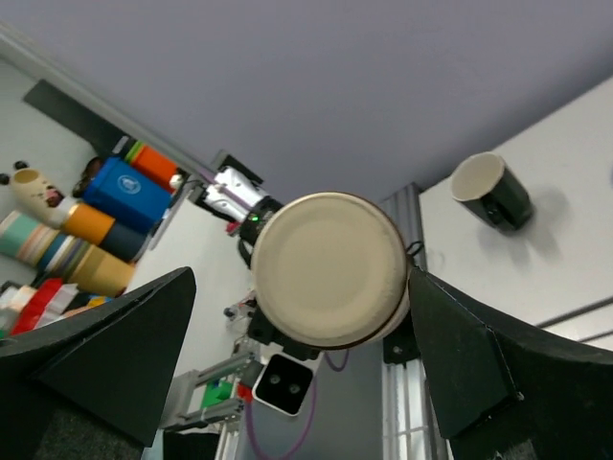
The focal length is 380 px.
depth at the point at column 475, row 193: 0.529 meters
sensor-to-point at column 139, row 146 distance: 2.655 meters
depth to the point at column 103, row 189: 2.463 meters
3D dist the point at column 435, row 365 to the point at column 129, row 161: 2.999 meters
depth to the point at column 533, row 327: 0.087 meters
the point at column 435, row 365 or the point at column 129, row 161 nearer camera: the point at column 435, row 365
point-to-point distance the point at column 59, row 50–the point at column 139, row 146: 2.132 meters
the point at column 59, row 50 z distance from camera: 0.685 meters
